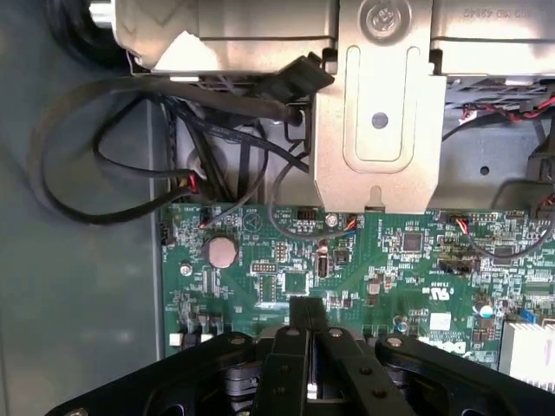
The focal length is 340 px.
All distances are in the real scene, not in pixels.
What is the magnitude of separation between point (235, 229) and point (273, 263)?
0.033 m

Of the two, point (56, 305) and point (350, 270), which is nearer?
point (56, 305)

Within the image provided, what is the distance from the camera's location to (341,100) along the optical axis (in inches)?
5.02

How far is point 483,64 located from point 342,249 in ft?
0.413

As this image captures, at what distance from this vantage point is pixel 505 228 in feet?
0.695

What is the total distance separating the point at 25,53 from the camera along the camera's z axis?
111 mm

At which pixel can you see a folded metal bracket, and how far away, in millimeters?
(374,139), 128 millimeters

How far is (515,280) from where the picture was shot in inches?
8.51

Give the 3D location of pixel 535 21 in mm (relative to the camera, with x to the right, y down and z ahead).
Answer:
(94, -69, 123)

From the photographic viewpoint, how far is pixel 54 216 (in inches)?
4.89

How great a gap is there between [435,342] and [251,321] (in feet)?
0.403

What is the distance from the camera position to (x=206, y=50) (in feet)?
0.427

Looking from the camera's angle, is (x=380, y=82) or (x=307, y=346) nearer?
(x=307, y=346)

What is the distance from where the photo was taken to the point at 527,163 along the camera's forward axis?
0.219m

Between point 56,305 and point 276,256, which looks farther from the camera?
point 276,256

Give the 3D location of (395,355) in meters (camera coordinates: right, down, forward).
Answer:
(0.034, 0.041, 0.097)

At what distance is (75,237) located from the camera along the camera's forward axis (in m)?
0.137

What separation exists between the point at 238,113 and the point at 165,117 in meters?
0.111
